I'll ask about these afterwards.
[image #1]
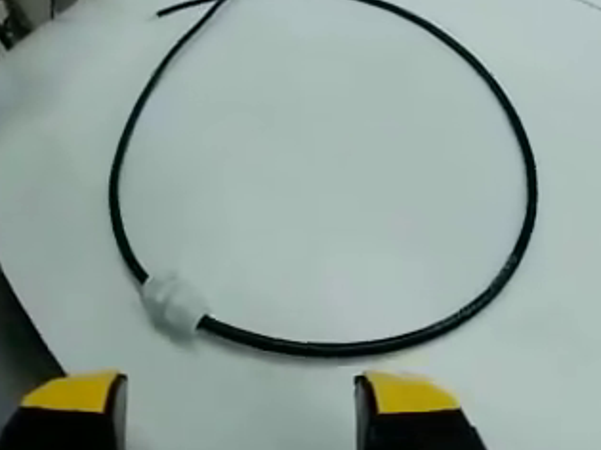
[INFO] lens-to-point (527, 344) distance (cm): 15.5
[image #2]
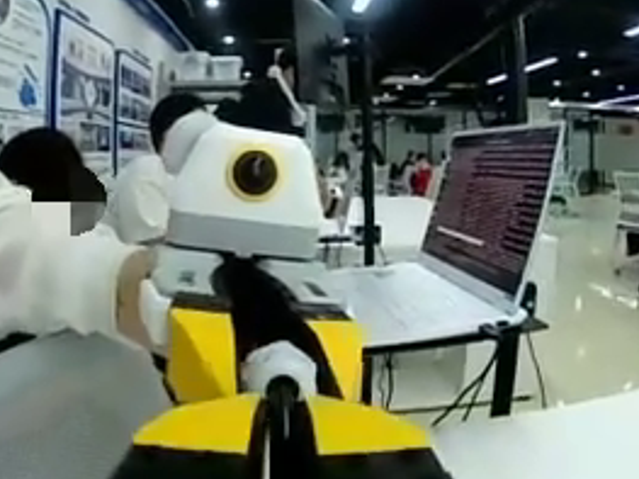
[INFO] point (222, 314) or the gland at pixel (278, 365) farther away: point (222, 314)
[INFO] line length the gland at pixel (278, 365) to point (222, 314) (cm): 3.9
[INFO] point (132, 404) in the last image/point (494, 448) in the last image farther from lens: point (494, 448) in the last image
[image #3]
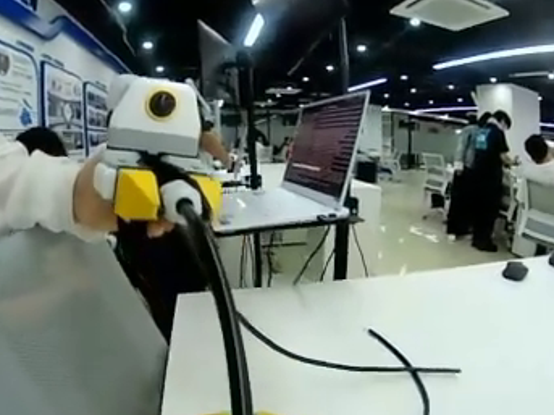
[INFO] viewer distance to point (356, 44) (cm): 434.7
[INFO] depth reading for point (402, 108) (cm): 547.8
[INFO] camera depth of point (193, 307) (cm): 58.0
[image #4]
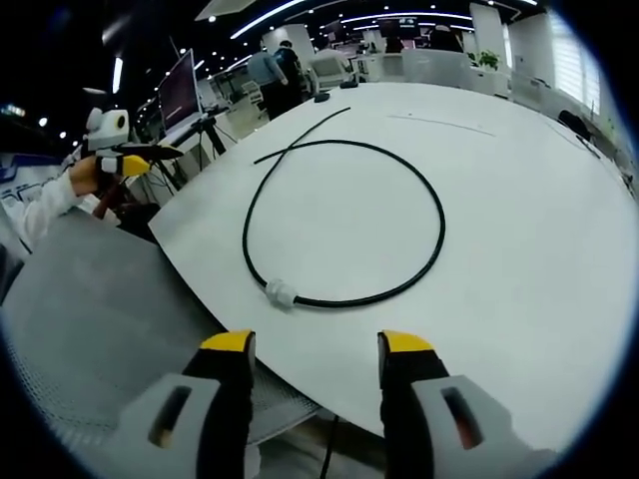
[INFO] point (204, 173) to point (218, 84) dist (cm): 603.6
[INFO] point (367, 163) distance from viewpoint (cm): 32.6
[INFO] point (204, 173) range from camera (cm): 51.9
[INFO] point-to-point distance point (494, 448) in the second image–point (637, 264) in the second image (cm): 422.9
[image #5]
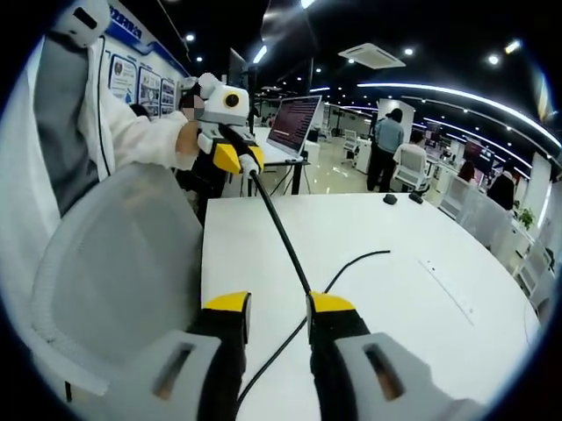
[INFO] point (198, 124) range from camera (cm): 24.8
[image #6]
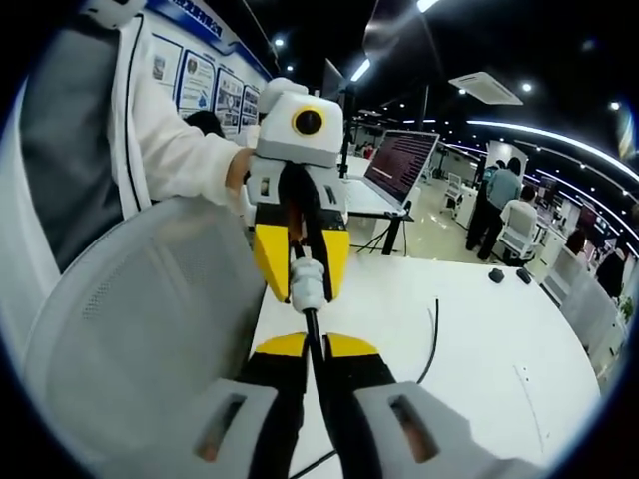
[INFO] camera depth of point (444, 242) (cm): 270.6
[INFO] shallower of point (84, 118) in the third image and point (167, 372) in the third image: point (167, 372) in the third image
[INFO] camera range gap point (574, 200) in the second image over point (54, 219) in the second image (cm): 492.8
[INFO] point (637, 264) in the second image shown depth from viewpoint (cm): 390.1
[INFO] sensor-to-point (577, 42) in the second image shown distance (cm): 475.8
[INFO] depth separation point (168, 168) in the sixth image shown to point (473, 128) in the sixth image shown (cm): 361.0
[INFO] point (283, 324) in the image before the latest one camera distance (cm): 26.9
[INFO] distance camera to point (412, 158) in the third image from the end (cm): 30.8
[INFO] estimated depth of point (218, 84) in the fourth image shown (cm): 412.3
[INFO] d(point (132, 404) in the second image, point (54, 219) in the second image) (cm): 15.8
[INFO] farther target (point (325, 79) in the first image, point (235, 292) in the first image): point (325, 79) in the first image
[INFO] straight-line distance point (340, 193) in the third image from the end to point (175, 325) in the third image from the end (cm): 28.2
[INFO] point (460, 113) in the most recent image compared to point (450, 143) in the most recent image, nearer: point (460, 113) in the most recent image
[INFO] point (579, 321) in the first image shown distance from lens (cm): 15.5
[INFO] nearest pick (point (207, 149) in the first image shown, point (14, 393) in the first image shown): point (14, 393) in the first image shown
